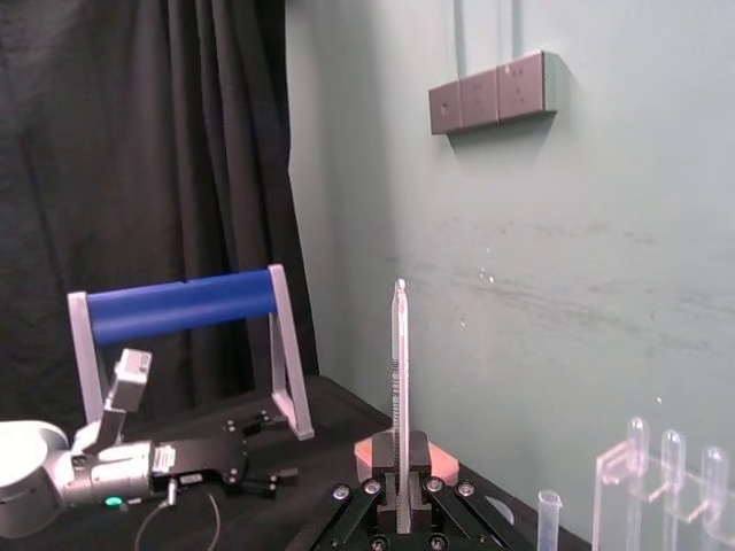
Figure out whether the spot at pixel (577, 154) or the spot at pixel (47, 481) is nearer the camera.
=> The nearer to the camera, of the spot at pixel (47, 481) and the spot at pixel (577, 154), is the spot at pixel (47, 481).
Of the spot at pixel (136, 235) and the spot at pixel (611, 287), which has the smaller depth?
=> Of the spot at pixel (611, 287) and the spot at pixel (136, 235), the one nearer the lens is the spot at pixel (611, 287).
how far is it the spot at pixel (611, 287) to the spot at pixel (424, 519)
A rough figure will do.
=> A straight line from the spot at pixel (611, 287) to the spot at pixel (424, 519) would be 647 mm long.
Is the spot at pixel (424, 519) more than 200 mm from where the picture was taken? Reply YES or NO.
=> NO.
